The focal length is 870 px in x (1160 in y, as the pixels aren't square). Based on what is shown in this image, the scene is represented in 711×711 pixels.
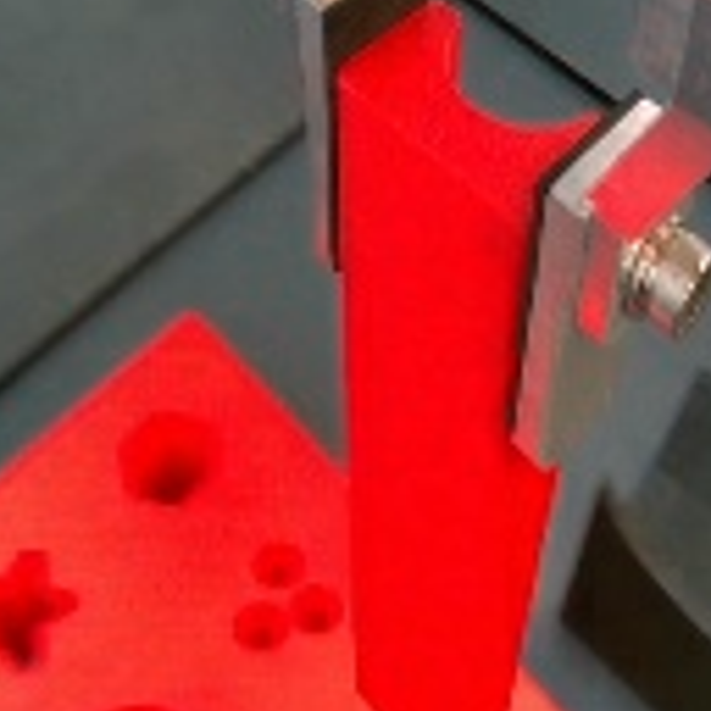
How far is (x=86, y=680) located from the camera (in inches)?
11.42

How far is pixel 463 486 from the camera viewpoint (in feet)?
0.52

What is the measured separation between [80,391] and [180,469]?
0.08 meters

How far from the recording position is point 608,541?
310 millimetres

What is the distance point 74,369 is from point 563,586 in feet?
0.78

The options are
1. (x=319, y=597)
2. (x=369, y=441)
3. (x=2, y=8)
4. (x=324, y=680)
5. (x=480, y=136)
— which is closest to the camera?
(x=480, y=136)

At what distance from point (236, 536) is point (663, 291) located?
23.5 cm

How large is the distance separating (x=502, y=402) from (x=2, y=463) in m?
0.31

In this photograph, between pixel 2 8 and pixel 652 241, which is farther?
pixel 2 8

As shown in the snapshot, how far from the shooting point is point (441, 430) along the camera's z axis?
15.6 cm

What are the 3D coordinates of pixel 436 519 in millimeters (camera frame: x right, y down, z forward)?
(16, 24, 170)

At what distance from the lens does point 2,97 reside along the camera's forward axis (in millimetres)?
414

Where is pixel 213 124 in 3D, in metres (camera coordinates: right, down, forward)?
(-0.074, -0.090, 0.475)

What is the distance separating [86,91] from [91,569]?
19.9 centimetres

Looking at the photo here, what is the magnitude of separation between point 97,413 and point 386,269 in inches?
8.97

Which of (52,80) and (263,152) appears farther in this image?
(263,152)

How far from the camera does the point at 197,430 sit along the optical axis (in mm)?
350

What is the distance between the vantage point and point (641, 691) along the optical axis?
13.18 inches

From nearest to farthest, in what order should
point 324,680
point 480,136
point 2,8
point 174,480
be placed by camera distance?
point 480,136
point 324,680
point 174,480
point 2,8

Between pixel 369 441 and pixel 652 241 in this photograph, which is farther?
pixel 369 441

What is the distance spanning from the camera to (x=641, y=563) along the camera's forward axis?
0.988 ft

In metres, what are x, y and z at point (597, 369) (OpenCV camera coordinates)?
(0.037, 0.002, 0.131)

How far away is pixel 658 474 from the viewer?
38.5 centimetres
